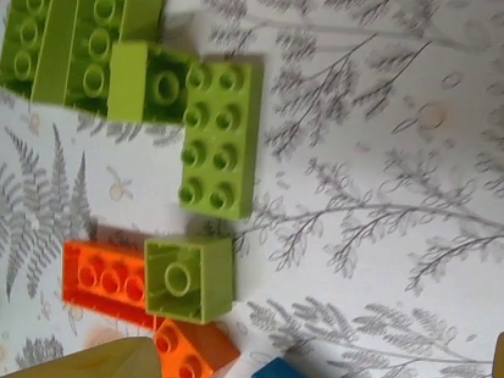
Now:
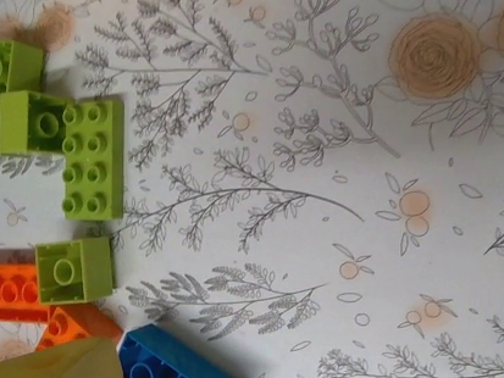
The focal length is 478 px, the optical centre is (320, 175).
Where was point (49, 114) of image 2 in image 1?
[169, 73]
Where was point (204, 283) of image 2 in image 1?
[352, 320]
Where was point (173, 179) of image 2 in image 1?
[323, 179]
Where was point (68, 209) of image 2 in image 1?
[186, 199]
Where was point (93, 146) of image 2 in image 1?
[223, 124]
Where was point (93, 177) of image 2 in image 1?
[221, 164]
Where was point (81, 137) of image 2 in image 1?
[207, 108]
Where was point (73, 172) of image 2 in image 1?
[195, 153]
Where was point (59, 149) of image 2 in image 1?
[178, 120]
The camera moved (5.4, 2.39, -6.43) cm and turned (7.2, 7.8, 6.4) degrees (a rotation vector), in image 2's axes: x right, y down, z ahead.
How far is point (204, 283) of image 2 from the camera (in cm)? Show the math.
Same point in image 1: (352, 320)
Lens distortion: small
Corrected for the turn = (352, 320) rotated by (-7.2, -7.8, -6.4) degrees = (307, 387)
Shift in y = 387 − 283 = 104 px
Pixels from centre = 387 − 175 = 212 px
Depth = (focal length × move down − pixels from centre × move ahead) / shift = (478 × 2.39 − 212 × (-6.43)) / 104 = (1142.42 − (-1363.16)) / 104 = 2505.58 / 104 = 24.1 cm
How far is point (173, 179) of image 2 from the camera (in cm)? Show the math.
Same point in image 1: (323, 179)
Lens distortion: small
Corrected for the turn = (323, 179) rotated by (-7.2, -7.8, -6.4) degrees = (261, 243)
Shift in x = 261 − 173 = 88 px
Pixels from centre = 261 − 320 = -59 px
Depth = (focal length × move right − pixels from centre × move ahead) / shift = (478 × 5.4 − (-59) × (-6.43)) / 88 = (2581.2 − 379.37) / 88 = 2201.83 / 88 = 25.0 cm
